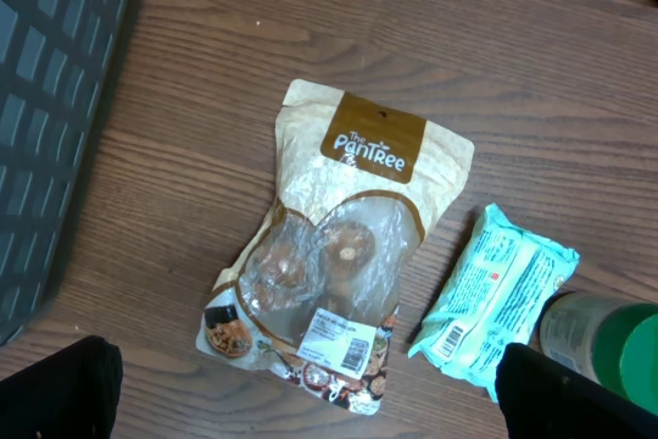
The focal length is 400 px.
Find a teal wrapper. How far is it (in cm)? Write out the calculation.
Pixel: (516, 266)
Opposite edges: (450, 376), (533, 233)
Size in pixels = √((533 − 450)² + (376 − 233)²) = 165 px
Physical size ≈ 12.1 cm
Distance = focal length × physical size / size in pixels = 400 × 12.1 / 165 = 29.3 cm
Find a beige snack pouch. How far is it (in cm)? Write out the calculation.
Pixel: (299, 318)
Opposite edges: (283, 378), (387, 108)
Size in pixels = √((387 − 283)² + (378 − 108)²) = 289 px
Physical size ≈ 21.7 cm
Distance = focal length × physical size / size in pixels = 400 × 21.7 / 289 = 30.0 cm
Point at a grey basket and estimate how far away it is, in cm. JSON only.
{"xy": [17, 56], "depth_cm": 19.2}
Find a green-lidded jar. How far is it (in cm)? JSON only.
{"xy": [615, 339], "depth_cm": 23.0}
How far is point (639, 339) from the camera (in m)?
0.22
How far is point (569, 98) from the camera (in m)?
0.32
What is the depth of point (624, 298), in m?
0.31
